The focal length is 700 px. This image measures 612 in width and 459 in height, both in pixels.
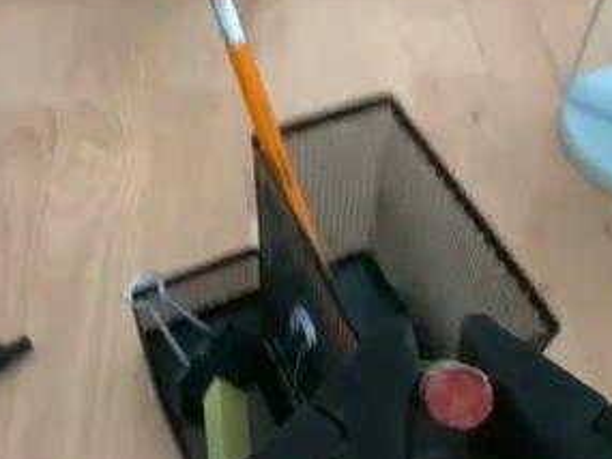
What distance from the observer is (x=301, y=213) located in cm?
21.9

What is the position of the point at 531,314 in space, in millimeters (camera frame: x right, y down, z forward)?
(64, 24, 190)

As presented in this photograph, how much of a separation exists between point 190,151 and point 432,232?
0.160 meters

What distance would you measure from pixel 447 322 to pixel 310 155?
78 millimetres

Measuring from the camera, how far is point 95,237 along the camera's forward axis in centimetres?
32.1

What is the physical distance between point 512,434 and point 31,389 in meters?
0.243

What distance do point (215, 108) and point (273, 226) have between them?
15.2cm

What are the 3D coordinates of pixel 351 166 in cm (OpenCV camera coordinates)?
(1.7, -2.3, 25.4)

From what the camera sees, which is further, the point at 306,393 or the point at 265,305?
the point at 265,305

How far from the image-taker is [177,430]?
0.867 feet

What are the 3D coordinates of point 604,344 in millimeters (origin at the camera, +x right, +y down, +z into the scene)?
(131, 50, 293)

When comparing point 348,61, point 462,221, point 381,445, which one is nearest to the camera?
point 381,445

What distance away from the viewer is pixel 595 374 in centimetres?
28.4

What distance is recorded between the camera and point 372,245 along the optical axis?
0.975 feet

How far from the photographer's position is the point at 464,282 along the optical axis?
0.733 feet

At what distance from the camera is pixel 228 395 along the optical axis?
0.835 feet

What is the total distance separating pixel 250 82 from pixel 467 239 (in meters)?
0.082

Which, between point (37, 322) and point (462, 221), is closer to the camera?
point (462, 221)

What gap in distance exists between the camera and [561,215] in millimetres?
335

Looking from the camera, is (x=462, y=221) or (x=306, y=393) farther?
(x=306, y=393)

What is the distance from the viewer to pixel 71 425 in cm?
26.9

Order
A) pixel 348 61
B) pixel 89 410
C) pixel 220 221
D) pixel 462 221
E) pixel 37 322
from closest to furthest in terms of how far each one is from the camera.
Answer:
1. pixel 462 221
2. pixel 89 410
3. pixel 37 322
4. pixel 220 221
5. pixel 348 61

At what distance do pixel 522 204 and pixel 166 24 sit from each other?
229mm
